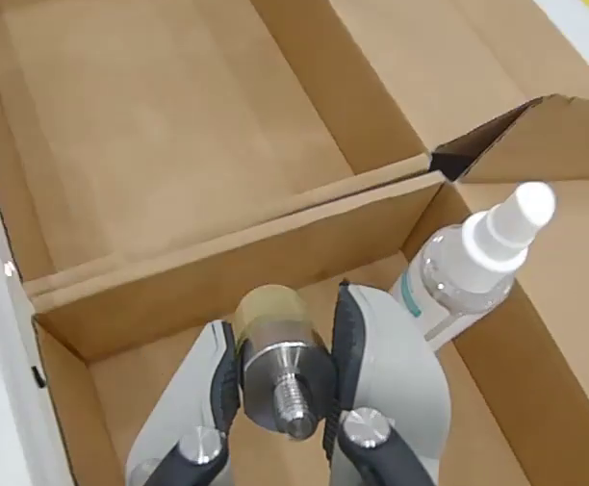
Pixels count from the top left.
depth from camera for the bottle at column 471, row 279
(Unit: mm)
About 175 mm.
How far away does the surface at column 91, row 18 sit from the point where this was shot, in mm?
Roughly 375 mm from the viewpoint.
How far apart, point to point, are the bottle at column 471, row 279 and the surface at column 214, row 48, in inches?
Just about 11.2 in.
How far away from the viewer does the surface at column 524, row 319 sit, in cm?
22.5 cm.
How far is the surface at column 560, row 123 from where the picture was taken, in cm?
25.9 cm or so.
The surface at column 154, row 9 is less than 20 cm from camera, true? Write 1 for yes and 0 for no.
0
